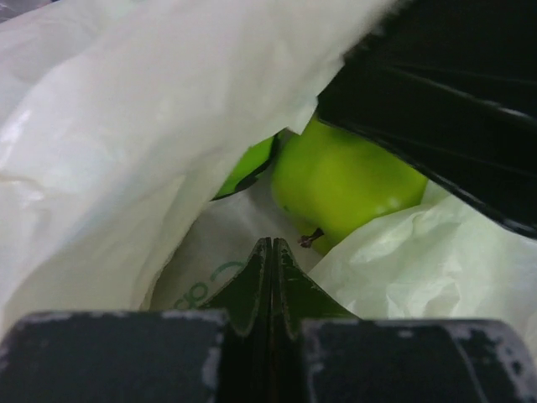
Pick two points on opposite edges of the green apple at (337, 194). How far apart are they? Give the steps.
Physical size ≈ 4.9 cm
Opposite edges: (274, 166), (384, 215)
Size in the image = √((384 - 274)² + (215 - 166)²) = 120 px
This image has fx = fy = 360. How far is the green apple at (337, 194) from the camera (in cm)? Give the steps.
Distance = focal length × physical size / size in the image = 360 × 4.9 / 120 = 14.7 cm
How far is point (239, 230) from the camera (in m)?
0.19
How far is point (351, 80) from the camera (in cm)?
10.7
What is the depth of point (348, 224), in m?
0.14
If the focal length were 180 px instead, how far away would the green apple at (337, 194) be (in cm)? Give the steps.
Distance = focal length × physical size / size in the image = 180 × 4.9 / 120 = 7.4 cm
